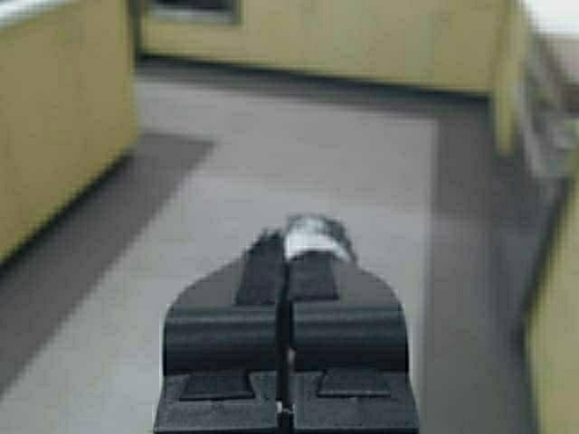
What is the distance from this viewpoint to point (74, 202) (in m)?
2.28

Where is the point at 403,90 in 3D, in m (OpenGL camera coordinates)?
(0.529, 0.677, -3.466)

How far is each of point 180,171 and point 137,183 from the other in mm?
194

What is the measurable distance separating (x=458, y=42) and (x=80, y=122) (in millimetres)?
2057

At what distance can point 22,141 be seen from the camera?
74.17 inches

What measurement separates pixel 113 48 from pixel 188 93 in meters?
0.99

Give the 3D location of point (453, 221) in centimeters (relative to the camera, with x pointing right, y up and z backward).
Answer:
(54.7, -6.9, -229.9)

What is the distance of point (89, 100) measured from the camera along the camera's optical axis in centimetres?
219.6

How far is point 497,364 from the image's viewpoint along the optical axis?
167.7 centimetres

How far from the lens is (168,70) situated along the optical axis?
355.2 centimetres

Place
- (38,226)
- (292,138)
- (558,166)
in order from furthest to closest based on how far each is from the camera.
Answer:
(292,138) > (38,226) > (558,166)

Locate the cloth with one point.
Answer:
[314, 238]

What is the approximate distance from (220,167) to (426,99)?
1415 mm

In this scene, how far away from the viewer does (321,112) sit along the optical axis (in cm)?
314.0

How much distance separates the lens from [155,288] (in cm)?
187.8

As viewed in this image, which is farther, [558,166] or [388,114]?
[388,114]

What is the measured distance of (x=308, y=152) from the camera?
2741mm

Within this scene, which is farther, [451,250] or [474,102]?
[474,102]
